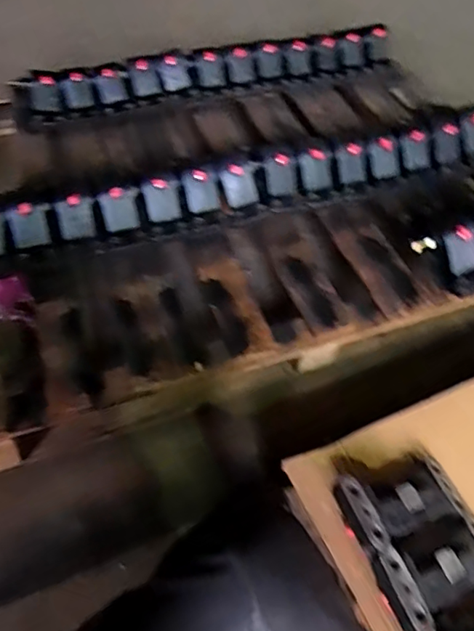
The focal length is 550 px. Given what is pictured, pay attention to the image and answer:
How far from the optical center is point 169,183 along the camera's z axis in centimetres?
110.1

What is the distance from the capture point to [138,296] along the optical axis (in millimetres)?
987

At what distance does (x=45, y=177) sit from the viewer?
128.6cm

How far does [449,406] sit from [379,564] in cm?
31.7

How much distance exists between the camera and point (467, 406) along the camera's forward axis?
0.835 meters

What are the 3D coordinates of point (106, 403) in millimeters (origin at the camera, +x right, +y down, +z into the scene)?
(-200, 133, 845)

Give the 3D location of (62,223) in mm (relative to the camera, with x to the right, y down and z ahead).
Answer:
(-341, -183, 1056)

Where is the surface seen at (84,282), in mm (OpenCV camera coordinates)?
(-309, -70, 1102)

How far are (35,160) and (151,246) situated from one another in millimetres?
566

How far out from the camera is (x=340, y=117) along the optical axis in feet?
4.652

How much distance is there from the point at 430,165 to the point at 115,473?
0.905 m

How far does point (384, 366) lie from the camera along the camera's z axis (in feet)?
3.474

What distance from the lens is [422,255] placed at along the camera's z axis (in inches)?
41.46

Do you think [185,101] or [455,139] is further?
[185,101]

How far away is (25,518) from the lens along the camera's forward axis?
880mm

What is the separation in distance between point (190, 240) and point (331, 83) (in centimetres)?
73.3

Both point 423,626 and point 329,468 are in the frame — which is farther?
point 329,468

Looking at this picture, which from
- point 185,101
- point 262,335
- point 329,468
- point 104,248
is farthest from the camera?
point 185,101

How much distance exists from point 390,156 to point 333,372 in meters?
0.520

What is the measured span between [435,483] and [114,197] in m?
0.750

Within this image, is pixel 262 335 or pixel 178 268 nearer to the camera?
pixel 262 335

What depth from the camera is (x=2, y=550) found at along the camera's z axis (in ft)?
2.796

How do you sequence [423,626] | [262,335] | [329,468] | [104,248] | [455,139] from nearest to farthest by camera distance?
[423,626] → [329,468] → [262,335] → [104,248] → [455,139]
